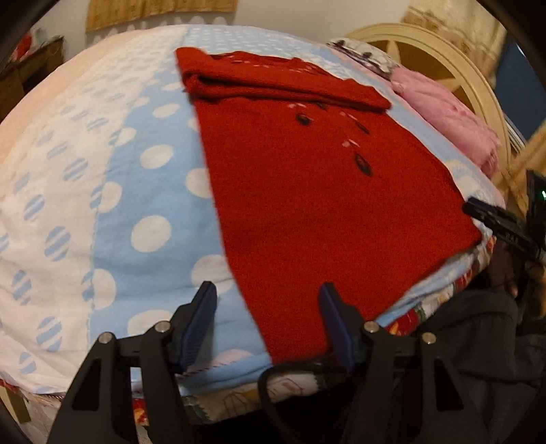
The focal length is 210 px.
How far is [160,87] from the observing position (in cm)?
20.2

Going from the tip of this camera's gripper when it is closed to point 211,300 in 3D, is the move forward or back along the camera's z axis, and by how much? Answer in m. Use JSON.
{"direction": "back", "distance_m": 0.033}

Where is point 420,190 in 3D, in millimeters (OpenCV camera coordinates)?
(185, -51, 198)

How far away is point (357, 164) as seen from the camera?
18.9 cm

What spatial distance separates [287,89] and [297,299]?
25.2 cm

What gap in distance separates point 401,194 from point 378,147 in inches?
3.00

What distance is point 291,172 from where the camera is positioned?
0.517 feet

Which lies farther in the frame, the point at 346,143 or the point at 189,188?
the point at 346,143

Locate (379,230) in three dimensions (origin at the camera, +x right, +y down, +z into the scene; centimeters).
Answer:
(9.2, -0.2, 15.2)

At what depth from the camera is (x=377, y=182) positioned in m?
0.183

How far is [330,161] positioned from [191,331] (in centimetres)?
17.6

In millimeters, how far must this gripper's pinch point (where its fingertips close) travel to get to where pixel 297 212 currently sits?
53

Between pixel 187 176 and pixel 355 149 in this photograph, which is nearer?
pixel 187 176

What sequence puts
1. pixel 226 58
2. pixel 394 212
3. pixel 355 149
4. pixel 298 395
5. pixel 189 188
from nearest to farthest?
pixel 298 395 → pixel 189 188 → pixel 394 212 → pixel 355 149 → pixel 226 58

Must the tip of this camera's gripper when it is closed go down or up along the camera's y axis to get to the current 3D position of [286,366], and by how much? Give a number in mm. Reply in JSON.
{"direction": "down", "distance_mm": 38}

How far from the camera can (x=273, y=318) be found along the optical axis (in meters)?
0.100

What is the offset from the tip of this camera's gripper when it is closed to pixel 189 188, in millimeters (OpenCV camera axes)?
(-55, -66, 8)

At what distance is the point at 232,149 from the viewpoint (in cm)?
15.8

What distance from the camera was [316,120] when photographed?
0.214 meters

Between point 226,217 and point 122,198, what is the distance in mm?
82

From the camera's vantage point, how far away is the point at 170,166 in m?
0.145

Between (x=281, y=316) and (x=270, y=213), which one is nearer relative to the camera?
(x=281, y=316)

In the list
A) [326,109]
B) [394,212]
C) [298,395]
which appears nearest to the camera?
[298,395]

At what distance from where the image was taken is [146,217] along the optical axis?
0.122m

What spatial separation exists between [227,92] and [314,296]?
22.1 centimetres

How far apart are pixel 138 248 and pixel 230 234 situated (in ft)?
0.196

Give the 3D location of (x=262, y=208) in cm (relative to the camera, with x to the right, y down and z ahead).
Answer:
(-0.3, -1.5, 13.4)
